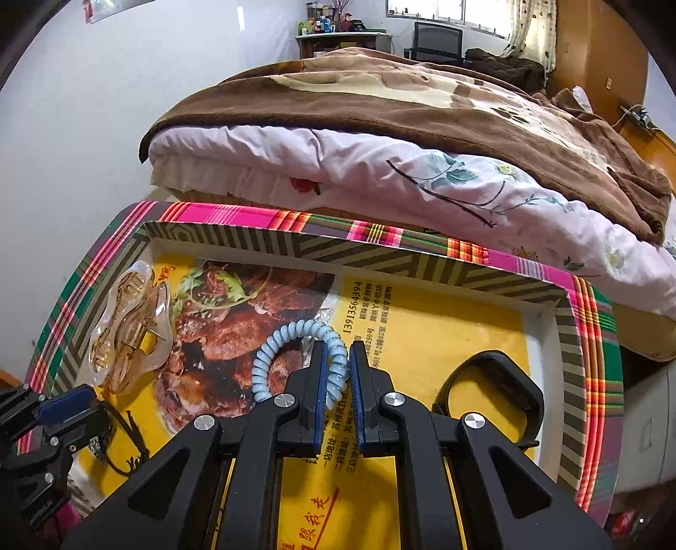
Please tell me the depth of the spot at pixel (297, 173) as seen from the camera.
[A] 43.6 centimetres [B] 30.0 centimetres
A
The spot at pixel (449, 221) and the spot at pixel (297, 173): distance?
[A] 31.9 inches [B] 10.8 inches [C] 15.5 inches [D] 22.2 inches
B
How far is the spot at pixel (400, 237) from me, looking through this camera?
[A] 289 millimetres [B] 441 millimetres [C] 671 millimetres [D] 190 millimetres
D
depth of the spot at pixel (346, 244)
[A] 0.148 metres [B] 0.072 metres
A
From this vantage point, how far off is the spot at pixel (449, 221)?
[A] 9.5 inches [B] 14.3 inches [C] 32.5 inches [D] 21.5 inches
B
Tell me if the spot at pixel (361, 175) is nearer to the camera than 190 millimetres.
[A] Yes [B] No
B
